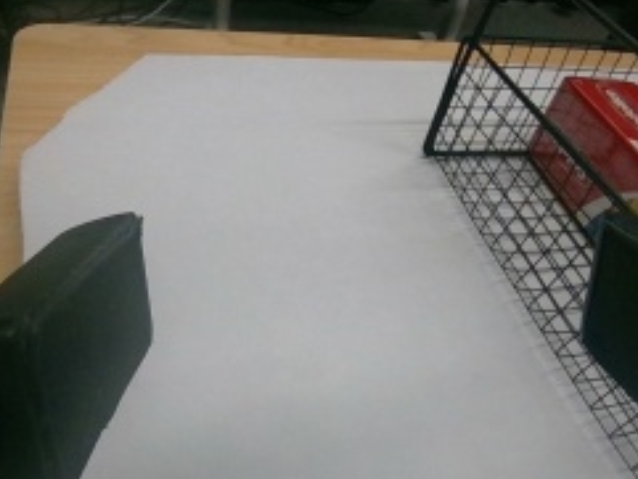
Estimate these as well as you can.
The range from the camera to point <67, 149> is 29.9 centimetres.
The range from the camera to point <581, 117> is 32.1 centimetres.
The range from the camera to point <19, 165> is 30.9 centimetres.
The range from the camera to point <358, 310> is 25.4 centimetres.
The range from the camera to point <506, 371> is 24.2 centimetres.
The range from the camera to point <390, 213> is 30.7 centimetres.
